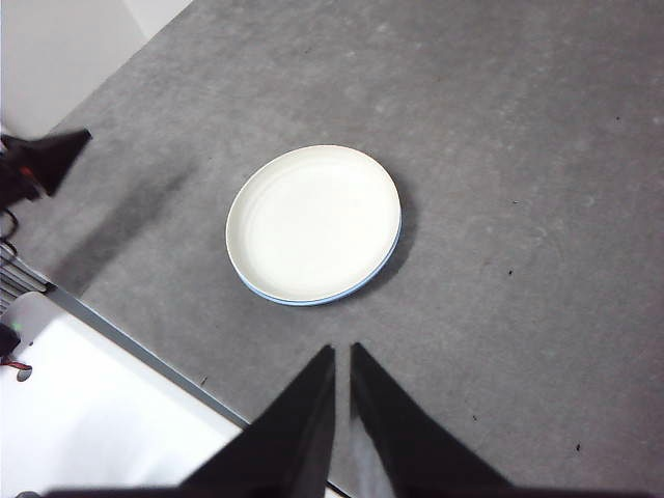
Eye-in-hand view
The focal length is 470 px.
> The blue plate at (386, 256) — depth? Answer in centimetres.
48.3 centimetres
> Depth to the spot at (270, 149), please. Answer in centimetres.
64.6 centimetres
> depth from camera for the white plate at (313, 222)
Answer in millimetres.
548 millimetres
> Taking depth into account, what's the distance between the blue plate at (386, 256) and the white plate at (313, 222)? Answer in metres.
0.109 metres
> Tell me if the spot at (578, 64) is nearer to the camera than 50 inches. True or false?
true
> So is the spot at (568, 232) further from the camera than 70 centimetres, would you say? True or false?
false
